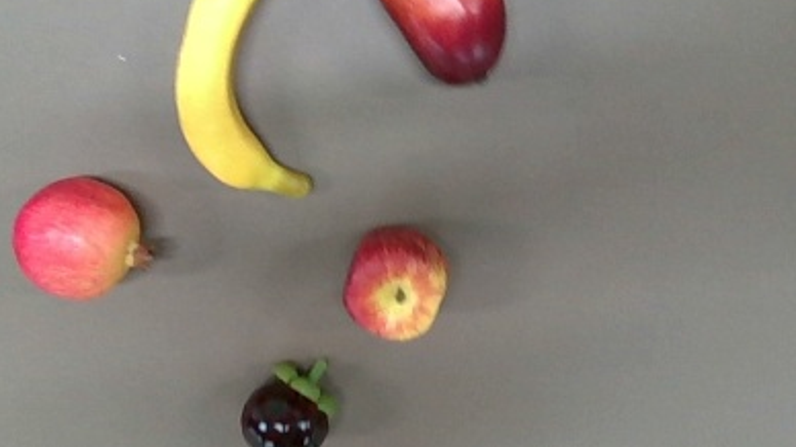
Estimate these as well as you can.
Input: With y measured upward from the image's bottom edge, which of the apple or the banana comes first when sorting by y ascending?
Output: the apple
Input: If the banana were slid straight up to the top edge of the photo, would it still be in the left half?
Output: yes
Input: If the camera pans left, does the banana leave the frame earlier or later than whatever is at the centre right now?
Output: later
